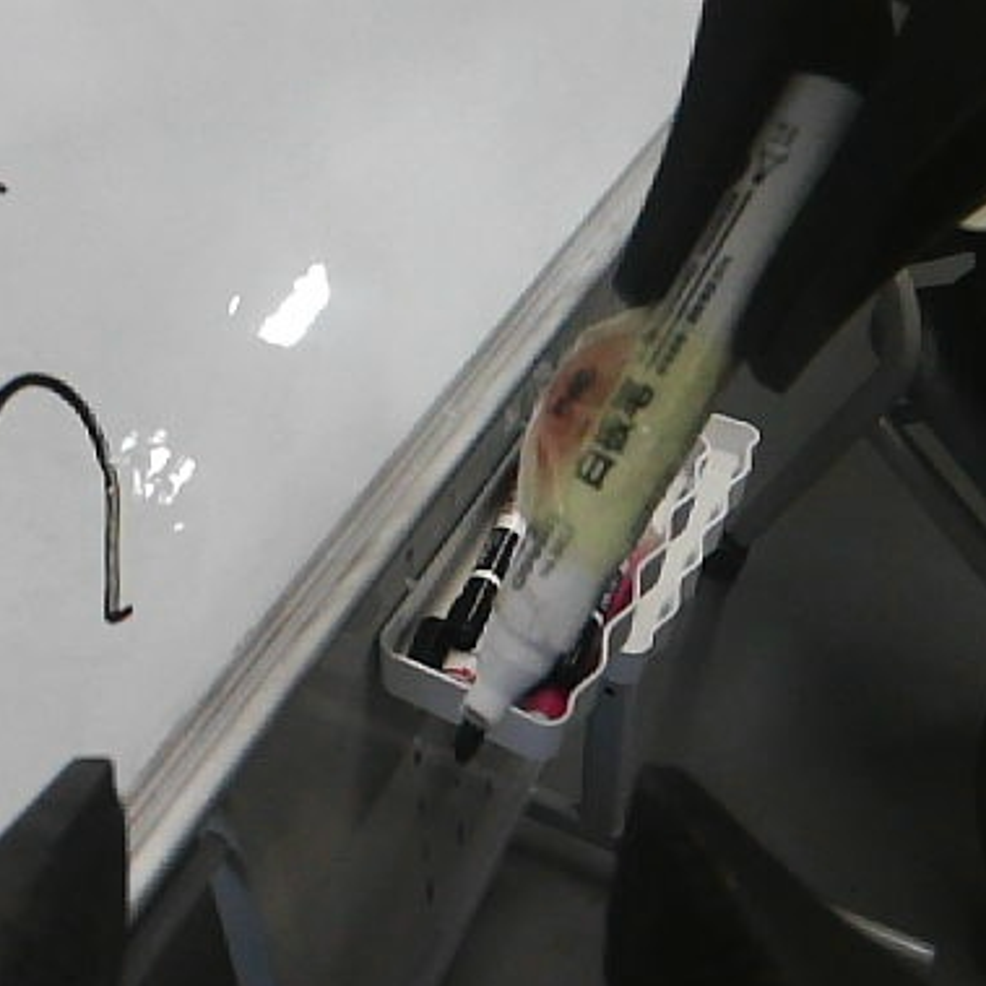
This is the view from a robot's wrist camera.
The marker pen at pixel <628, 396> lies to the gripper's right.
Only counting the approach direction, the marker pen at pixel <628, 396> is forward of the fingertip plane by 10 centimetres.
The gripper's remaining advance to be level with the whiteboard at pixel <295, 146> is 33 centimetres.
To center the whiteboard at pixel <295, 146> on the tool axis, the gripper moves 2 centimetres left and 3 centimetres up.
